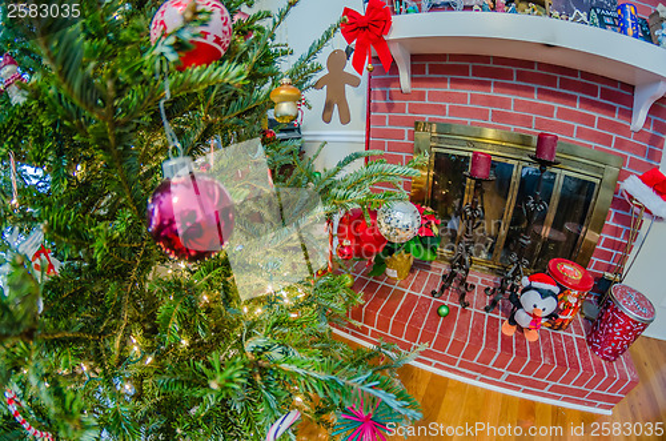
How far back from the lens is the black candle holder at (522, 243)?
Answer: 1097 millimeters
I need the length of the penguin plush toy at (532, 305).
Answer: 190 millimeters
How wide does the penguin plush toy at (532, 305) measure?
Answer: 134 millimeters
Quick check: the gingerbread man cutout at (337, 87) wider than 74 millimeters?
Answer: yes
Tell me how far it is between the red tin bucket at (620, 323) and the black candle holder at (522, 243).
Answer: 295 millimeters
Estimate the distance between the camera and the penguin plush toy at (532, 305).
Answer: 1026 millimeters
